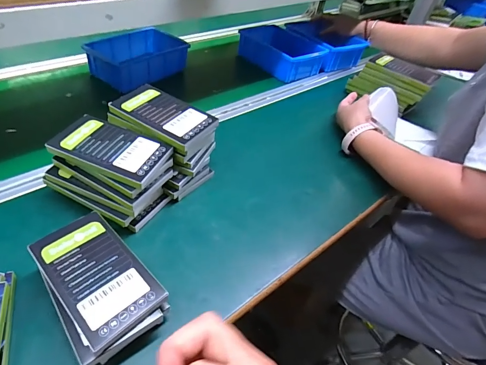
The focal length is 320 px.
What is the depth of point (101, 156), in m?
0.397
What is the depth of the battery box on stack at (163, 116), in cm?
44.7
